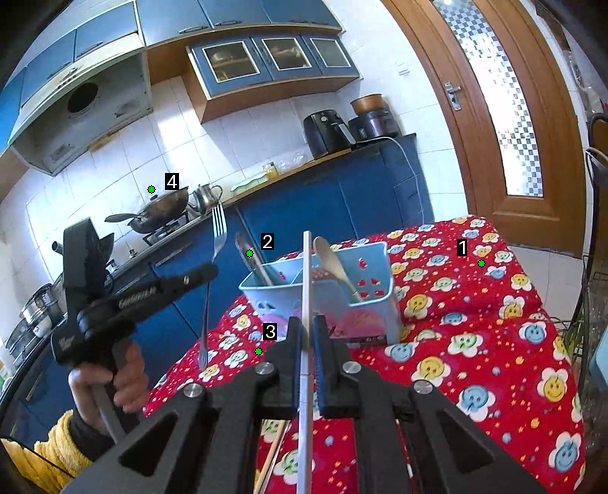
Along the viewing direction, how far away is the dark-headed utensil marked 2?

13.1 inches

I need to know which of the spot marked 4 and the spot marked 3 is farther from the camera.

the spot marked 4

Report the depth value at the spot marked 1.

11.4 inches

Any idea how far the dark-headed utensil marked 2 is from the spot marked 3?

5.9 inches

